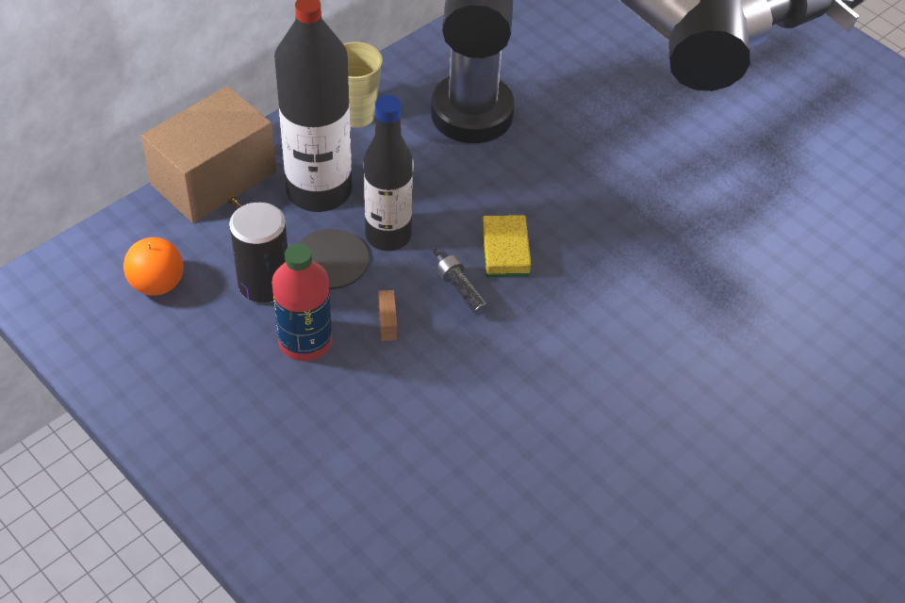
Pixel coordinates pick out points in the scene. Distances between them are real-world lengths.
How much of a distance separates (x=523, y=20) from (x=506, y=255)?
490 mm

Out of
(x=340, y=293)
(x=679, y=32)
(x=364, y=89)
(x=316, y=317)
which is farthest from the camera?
(x=364, y=89)

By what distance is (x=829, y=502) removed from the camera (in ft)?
5.12

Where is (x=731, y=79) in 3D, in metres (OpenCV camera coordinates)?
(0.309, -0.247, 1.521)

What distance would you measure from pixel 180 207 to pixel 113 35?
464 mm

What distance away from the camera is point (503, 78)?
78.08 inches

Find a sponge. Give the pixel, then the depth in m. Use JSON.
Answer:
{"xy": [506, 246], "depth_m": 1.752}

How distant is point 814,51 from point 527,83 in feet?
1.45

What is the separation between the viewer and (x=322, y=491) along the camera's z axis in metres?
1.55

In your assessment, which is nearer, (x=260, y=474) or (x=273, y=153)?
(x=260, y=474)

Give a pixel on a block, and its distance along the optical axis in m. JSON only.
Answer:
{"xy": [387, 315], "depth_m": 1.669}

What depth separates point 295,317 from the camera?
1592 mm

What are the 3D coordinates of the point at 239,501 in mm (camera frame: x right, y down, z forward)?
(-238, 224, 1535)

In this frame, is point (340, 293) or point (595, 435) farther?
point (340, 293)

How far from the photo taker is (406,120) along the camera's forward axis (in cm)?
192.3

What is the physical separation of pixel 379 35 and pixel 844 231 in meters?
1.09

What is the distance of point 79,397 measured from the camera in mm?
1615

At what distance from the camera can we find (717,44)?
1.48 meters

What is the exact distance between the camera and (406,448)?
158.6 centimetres
